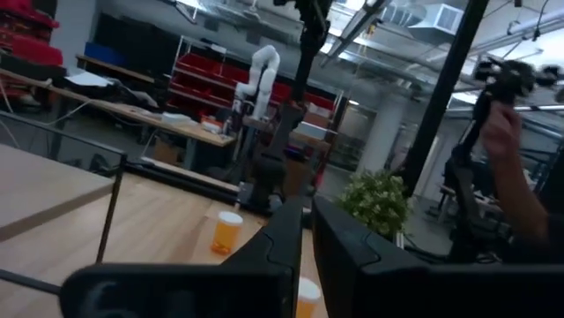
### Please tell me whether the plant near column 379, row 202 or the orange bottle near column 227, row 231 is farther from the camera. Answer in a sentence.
That would be the plant.

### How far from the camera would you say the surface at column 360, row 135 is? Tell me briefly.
Close to 4.86 meters.

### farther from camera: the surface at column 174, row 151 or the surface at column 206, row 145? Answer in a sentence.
That's the surface at column 174, row 151.

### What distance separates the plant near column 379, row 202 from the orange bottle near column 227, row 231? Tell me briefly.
Close to 0.33 meters.

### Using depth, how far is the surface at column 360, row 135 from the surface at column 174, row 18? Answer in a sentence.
It's about 3.68 meters.

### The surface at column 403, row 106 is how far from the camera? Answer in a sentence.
It's roughly 4.81 meters from the lens.

